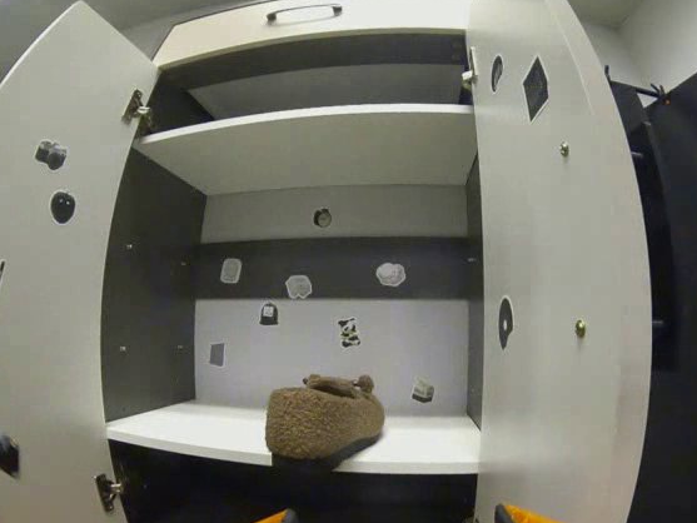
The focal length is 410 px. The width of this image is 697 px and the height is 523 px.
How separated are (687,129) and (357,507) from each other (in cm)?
133.3

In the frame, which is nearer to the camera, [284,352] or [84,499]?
[84,499]

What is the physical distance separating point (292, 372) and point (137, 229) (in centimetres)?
39.0

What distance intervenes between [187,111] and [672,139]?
1.210 meters

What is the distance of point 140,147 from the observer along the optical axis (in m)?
0.532

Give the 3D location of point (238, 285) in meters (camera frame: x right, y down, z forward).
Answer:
(-0.212, 0.048, 0.746)

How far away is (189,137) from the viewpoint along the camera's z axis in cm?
52.0

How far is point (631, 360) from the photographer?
114mm

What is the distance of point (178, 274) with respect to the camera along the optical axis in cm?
68.4

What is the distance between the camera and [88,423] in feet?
1.289

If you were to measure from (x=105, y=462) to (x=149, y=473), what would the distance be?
12.3 centimetres

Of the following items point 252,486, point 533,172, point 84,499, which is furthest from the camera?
point 252,486

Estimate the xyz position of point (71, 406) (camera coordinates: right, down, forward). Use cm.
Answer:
(-34.6, 17.6, 37.2)

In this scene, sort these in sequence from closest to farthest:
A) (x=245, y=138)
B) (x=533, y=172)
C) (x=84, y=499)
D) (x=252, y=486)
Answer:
(x=533, y=172), (x=84, y=499), (x=245, y=138), (x=252, y=486)

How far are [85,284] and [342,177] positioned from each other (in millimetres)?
463

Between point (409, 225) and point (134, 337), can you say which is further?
point (409, 225)

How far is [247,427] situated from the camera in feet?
1.663

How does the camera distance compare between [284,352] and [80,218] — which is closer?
[80,218]

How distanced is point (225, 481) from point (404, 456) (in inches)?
19.03

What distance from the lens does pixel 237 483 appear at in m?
0.654

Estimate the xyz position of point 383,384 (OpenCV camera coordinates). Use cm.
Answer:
(5.9, 24.3, 66.4)

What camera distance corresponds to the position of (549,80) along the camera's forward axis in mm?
187

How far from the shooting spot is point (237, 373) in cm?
70.7
